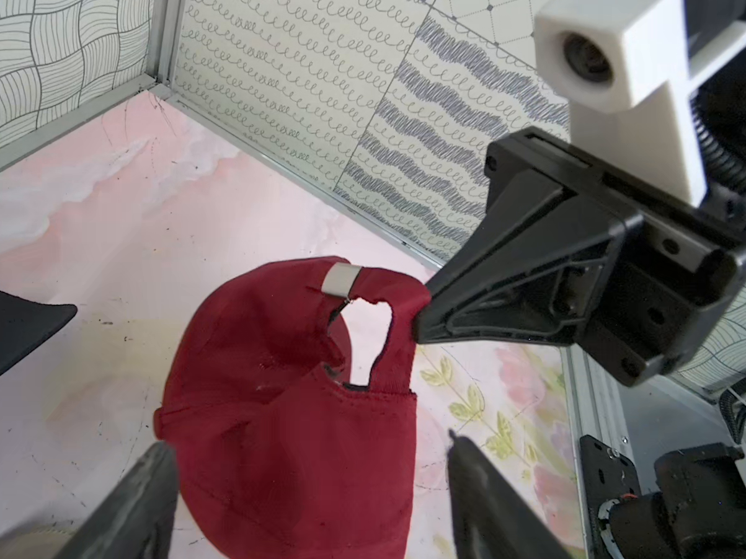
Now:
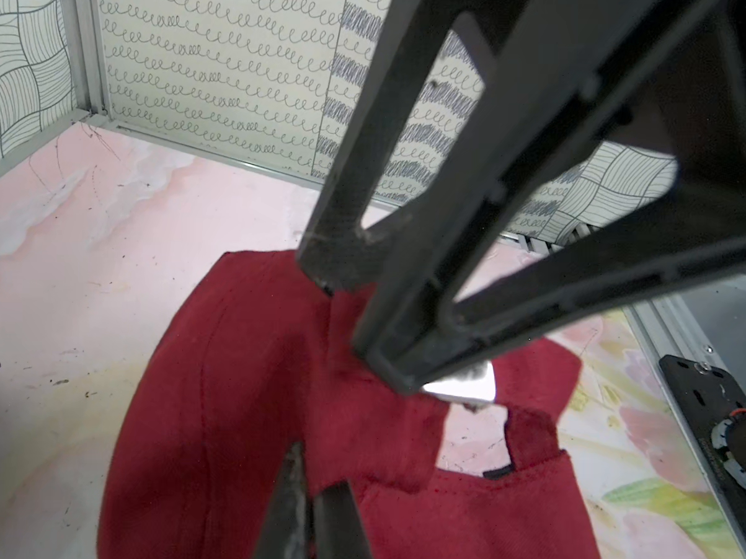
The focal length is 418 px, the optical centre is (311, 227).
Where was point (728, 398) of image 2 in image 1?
[625, 483]
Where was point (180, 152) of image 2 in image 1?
[227, 142]
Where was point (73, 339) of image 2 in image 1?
[120, 290]
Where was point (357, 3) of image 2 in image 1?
[413, 63]
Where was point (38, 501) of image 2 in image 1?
[81, 411]
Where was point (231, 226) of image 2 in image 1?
[259, 224]
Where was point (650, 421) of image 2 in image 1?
[556, 483]
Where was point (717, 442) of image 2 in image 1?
[602, 514]
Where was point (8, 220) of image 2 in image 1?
[80, 171]
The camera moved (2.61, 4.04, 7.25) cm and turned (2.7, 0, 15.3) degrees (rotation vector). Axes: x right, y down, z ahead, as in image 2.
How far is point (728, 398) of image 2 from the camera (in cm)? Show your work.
Match in image 1: (625, 483)
Lens distortion: small, but non-square pixels can throw off triangulation
Depth ≈ 40.2 cm
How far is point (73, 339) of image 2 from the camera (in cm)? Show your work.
Match in image 1: (120, 290)
Lens distortion: small
With the camera's turn undone = (120, 290) rotated by (-2.7, 0, -15.3) degrees = (144, 359)
Parallax in x = 144 - 73 = 71 px
Pixels from centre = 144 - 311 = -167 px
Depth = (focal length · move right - pixels from centre · move ahead) / parallax = (418 · 2.61 - (-167) · 7.25) / 71 = (1090.98 - (-1210.75)) / 71 = 2301.73 / 71 = 32.4 cm
